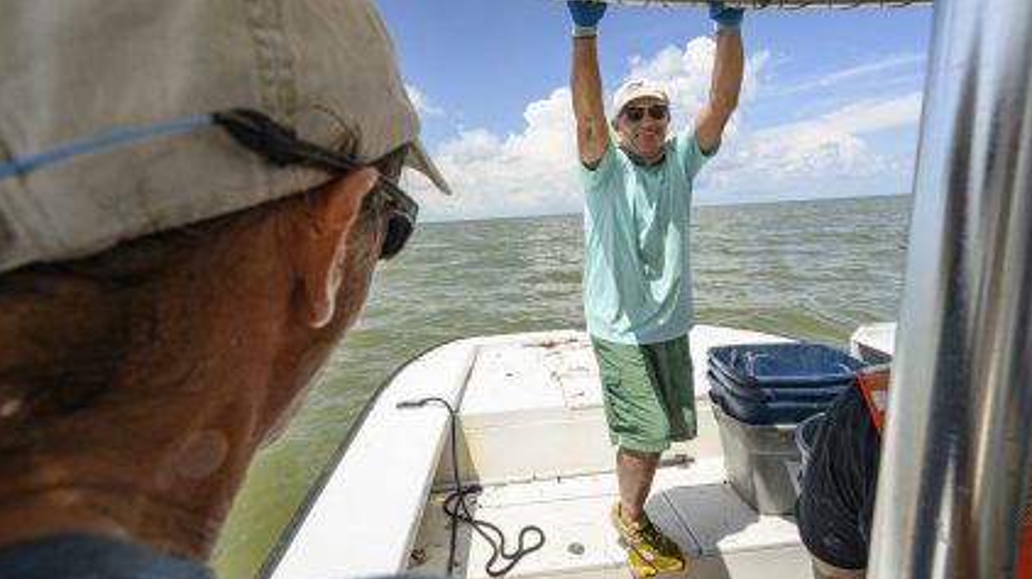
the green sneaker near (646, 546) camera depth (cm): 192
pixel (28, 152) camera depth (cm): 60
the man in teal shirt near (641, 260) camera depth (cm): 200
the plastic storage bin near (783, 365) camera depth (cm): 232
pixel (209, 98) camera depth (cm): 64
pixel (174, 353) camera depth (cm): 63
